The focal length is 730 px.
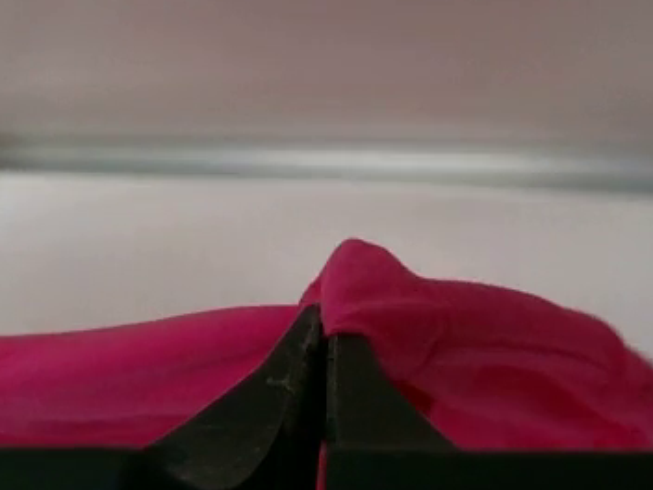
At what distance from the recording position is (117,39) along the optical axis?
1.472 ft

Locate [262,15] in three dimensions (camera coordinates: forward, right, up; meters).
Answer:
(0.389, -0.034, 0.123)

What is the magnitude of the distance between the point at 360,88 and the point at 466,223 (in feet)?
0.383

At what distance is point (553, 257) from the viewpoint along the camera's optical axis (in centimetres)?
45.4

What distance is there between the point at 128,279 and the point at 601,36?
1.305 feet

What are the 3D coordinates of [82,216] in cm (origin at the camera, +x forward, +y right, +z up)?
(63.0, -20.8, 2.5)

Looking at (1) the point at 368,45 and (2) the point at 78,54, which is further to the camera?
(2) the point at 78,54

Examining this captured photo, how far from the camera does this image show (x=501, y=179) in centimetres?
48.8

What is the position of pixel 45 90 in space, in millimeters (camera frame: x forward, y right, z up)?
(548, -210, 116)

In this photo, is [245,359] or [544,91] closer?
[245,359]

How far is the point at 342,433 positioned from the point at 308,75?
38.1cm

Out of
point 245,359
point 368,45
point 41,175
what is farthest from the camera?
point 41,175

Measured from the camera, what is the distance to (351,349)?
11.7cm

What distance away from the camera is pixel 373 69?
0.418 meters

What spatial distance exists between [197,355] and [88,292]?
433 mm

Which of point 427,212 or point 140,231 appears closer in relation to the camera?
point 427,212

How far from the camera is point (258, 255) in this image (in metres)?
0.543

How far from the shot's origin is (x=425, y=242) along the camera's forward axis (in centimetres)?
49.3

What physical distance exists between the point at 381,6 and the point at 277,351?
0.913ft

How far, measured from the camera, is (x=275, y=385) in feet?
0.332

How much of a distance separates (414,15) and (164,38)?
161 mm

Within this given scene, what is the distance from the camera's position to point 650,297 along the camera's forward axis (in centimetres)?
42.1

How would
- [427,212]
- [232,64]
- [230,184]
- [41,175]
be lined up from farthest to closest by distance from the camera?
[41,175] > [230,184] > [427,212] > [232,64]
